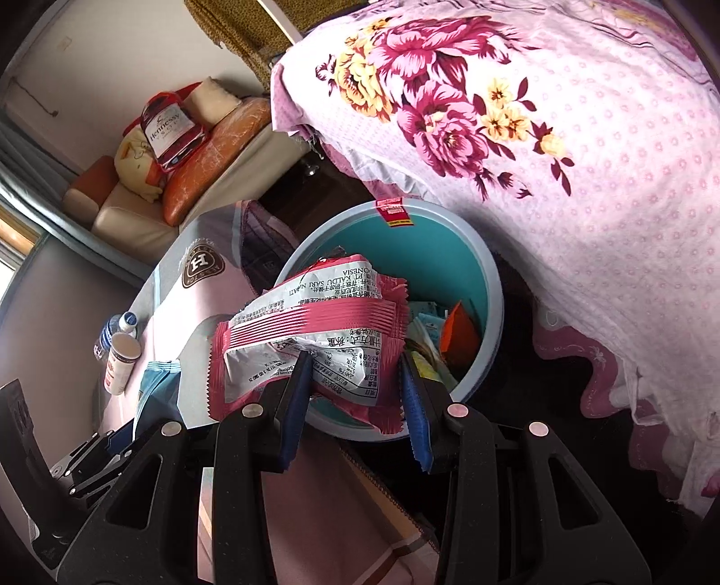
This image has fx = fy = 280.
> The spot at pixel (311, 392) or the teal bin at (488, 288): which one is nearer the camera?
the spot at pixel (311, 392)
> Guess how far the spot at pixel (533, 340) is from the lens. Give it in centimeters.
roughly 36.3 centimeters
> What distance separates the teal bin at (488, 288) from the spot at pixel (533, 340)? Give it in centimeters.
roughly 24.9 centimeters
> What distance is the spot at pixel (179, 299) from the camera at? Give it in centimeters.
roughly 32.2 centimeters
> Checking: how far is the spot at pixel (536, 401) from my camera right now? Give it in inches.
roughly 14.2 inches
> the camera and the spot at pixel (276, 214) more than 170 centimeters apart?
no
